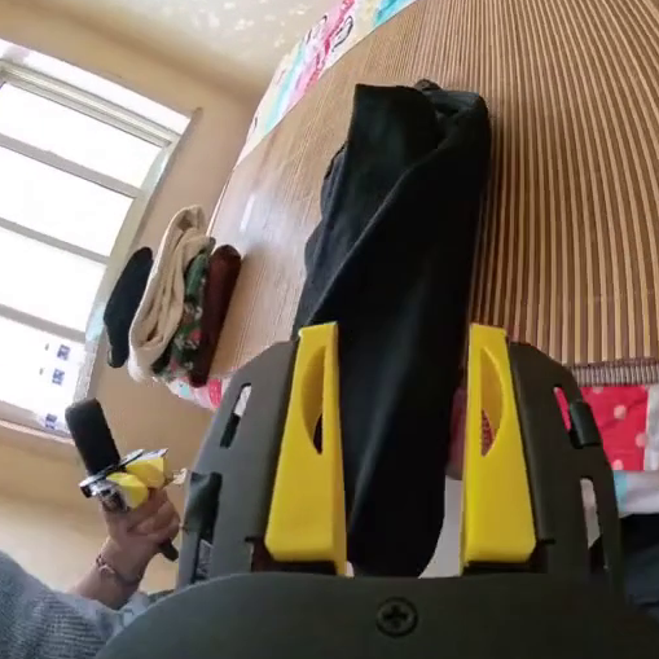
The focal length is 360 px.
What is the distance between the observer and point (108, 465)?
378 mm

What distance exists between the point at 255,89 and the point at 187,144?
500mm

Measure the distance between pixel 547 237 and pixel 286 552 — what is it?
0.249m

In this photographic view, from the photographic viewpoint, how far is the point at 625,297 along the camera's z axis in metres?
0.164

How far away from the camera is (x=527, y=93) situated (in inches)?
10.66

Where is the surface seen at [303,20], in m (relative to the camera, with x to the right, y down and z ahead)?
(-0.186, -1.417, 1.343)

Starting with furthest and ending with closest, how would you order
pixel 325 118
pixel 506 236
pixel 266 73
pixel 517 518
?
pixel 266 73
pixel 325 118
pixel 506 236
pixel 517 518

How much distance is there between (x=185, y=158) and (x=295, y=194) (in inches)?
57.16

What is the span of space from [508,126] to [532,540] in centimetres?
34.6

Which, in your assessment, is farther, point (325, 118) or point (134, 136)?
point (134, 136)

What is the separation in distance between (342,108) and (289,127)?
35.0 centimetres

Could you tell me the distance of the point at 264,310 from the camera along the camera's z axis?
64.5 centimetres

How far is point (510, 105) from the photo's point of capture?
28.5cm

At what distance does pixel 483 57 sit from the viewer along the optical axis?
1.130 feet

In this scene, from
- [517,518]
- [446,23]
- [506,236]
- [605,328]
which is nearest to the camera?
[517,518]

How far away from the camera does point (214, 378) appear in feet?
2.515

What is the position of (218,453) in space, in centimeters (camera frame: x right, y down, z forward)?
(-2.7, 2.8, 8.1)

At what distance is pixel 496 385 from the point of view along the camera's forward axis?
8.7cm

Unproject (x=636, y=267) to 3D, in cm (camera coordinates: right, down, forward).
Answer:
(17.8, -3.9, 16.2)

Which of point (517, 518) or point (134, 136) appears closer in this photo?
point (517, 518)

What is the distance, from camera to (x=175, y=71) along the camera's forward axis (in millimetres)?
1716

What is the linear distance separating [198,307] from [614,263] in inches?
30.50
